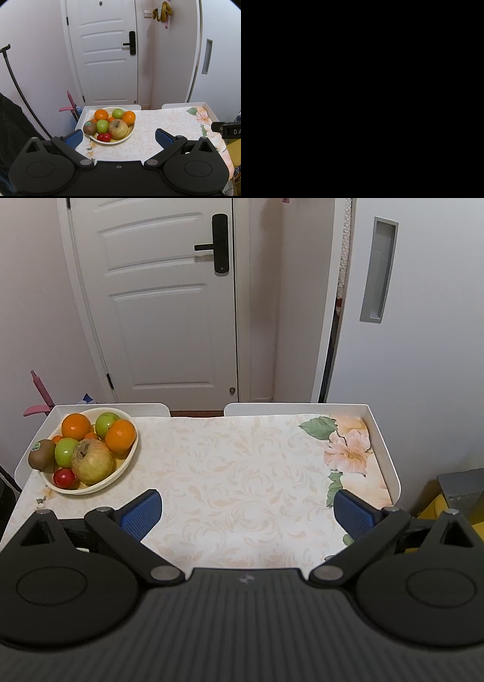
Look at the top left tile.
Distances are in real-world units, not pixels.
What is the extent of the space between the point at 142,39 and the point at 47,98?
1.121 metres

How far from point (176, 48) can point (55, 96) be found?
1.100 meters

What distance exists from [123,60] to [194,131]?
1078mm

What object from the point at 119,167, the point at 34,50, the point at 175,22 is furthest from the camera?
the point at 34,50

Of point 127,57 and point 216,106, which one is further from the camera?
point 127,57

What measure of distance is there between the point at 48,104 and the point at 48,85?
0.174m

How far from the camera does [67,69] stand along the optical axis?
119.8cm

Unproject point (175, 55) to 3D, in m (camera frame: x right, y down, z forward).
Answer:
(0.381, -0.326, 0.643)

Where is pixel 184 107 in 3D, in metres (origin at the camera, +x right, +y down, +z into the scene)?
(0.342, 0.016, 0.515)

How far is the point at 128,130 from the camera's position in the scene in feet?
1.408

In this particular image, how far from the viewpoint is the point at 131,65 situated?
1.268 m

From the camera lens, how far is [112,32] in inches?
41.00

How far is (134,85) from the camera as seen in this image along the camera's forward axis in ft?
4.708

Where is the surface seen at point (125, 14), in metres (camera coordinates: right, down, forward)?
(0.068, -0.948, 0.906)

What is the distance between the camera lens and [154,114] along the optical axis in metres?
0.513

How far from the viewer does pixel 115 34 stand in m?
1.054

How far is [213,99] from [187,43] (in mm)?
424

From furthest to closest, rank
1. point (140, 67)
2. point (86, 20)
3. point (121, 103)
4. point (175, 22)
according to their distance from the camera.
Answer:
1. point (121, 103)
2. point (140, 67)
3. point (86, 20)
4. point (175, 22)

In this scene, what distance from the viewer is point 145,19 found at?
92.8 cm

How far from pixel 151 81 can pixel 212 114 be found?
1024 millimetres

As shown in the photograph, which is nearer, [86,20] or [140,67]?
[86,20]

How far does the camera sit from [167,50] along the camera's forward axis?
29.98 inches
